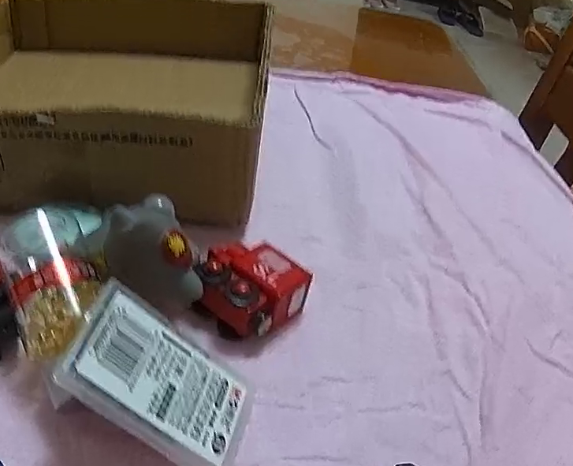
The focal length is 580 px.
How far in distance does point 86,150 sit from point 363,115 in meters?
0.265

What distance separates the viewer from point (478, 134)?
20.41 inches

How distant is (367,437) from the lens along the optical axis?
0.882 ft

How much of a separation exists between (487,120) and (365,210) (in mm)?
221

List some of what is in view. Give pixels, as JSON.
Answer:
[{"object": "cardboard box", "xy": [75, 104]}]

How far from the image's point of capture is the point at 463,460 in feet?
0.874

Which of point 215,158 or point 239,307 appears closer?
point 239,307

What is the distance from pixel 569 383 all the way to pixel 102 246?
277mm

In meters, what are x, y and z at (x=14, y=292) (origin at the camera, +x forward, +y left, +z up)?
(0.246, 0.123, -0.025)

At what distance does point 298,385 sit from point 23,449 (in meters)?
0.138

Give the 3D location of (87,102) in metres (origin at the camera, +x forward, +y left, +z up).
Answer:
(0.445, 0.155, 0.108)

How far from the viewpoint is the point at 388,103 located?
53.1cm

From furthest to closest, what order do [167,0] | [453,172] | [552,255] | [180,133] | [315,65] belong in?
[315,65] > [167,0] > [453,172] > [552,255] > [180,133]

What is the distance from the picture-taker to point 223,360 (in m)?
0.291

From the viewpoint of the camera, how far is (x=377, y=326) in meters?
0.324

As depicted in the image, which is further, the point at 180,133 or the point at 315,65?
the point at 315,65

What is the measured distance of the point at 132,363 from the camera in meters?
0.230

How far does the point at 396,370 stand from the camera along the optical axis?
30.3 cm
